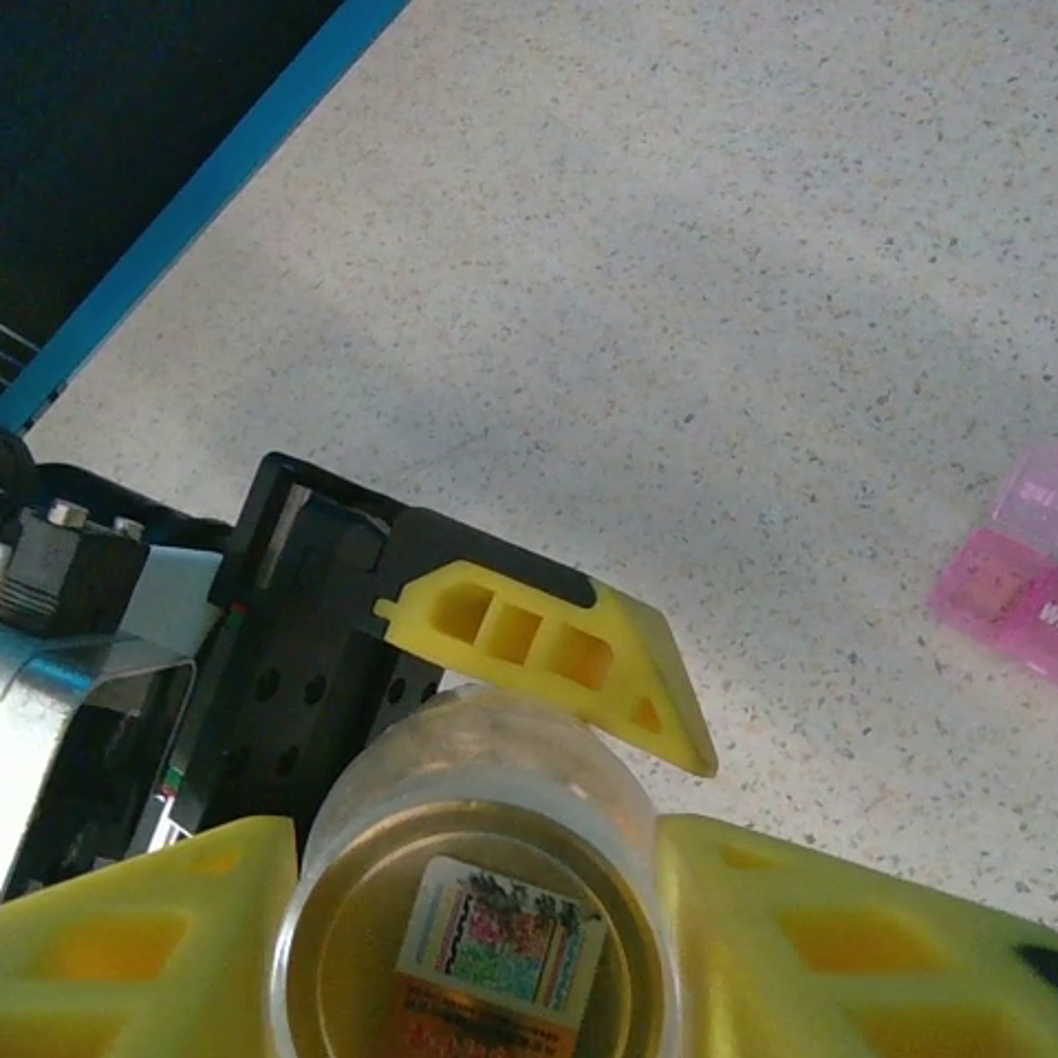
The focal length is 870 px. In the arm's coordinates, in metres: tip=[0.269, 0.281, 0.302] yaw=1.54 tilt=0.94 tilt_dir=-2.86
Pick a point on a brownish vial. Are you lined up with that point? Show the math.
Brownish vial: at (466, 821)
Spot straight below the gripper: (476, 858)
Error right in the picture ~ 0.004 m
Error up in the picture ~ 0.003 m
Picture right, in the arm's axes = (cos(yaw), sin(yaw)) = (cos(1.54), sin(1.54)) = (0.031, 1.000)
Picture up, in the arm's axes = (-sin(yaw), cos(yaw)) = (-1.000, 0.031)
Move = error right * picture right + error up * picture up = 0.004 * (0.031, 1.000) + 0.003 * (-1.000, 0.031) = (-0.003, 0.004) m
Target = tip + move = (0.269, 0.281) + (-0.003, 0.004) = (0.266, 0.285) m
Distance to move = sqrt((-0.003)**2 + 0.004**2) = 0.005 m
Lined up (within 0.02 m)? 0.005 < 0.02, so yes
